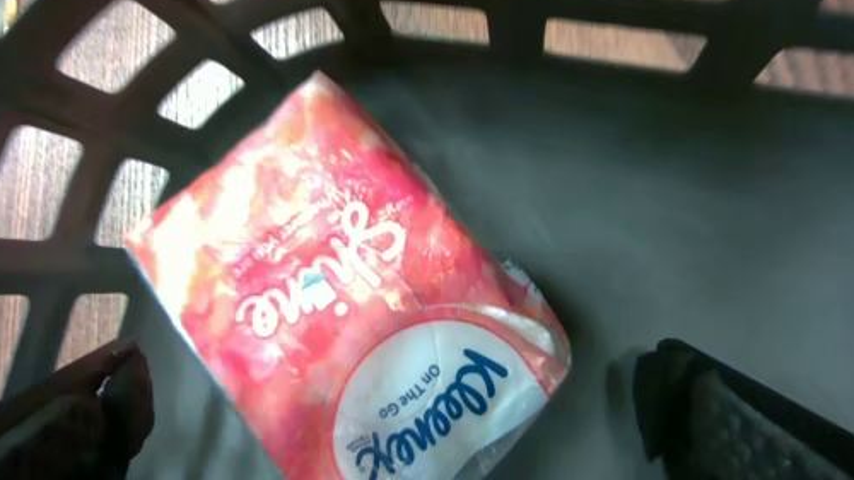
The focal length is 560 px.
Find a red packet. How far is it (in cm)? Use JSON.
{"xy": [378, 342], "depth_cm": 9.6}
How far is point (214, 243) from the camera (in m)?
0.107
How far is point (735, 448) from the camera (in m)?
0.074
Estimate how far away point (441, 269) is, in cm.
9.8
